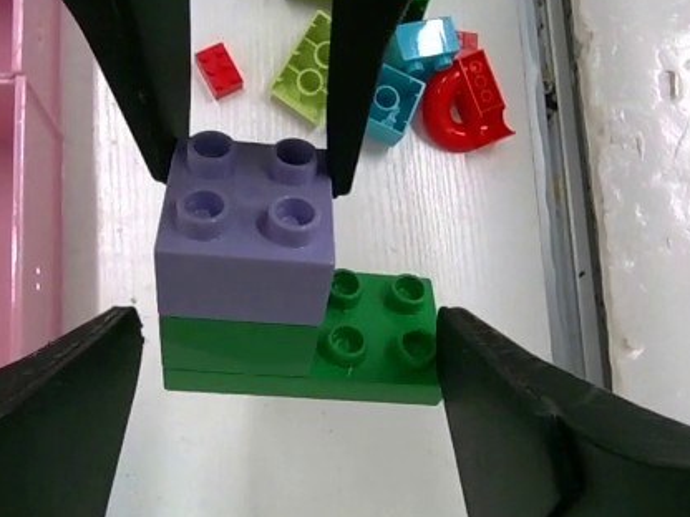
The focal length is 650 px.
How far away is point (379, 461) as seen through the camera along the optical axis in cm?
32.4

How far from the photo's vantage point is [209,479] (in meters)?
0.306

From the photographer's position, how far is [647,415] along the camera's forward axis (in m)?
0.087

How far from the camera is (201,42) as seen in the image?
33.3 centimetres

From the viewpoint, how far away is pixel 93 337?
121mm

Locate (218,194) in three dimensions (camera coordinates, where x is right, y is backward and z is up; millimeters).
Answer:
(-22, -113, 11)

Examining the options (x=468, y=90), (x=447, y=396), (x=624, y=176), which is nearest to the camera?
(x=447, y=396)

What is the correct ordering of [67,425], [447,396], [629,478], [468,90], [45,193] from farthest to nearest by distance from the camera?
[468,90], [45,193], [447,396], [67,425], [629,478]

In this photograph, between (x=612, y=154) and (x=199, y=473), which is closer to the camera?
(x=199, y=473)

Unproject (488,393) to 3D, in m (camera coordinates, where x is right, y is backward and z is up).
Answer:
(0.024, -0.109, -0.022)

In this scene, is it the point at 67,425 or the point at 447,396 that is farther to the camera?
the point at 447,396

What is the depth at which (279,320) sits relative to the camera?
0.126 metres

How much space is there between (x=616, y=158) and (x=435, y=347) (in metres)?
0.271

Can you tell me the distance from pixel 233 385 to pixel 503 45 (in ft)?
0.967

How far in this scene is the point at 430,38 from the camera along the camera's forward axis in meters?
0.326

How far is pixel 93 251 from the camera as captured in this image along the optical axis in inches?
12.13

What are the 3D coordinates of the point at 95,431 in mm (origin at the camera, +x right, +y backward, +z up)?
(-47, -120, -33)

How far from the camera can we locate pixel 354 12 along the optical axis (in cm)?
9.4

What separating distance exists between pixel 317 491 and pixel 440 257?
133 millimetres

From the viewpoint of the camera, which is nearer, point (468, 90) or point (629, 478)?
point (629, 478)

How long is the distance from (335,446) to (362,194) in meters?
0.128

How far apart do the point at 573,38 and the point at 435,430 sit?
238 mm

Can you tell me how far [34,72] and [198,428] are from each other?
176 millimetres
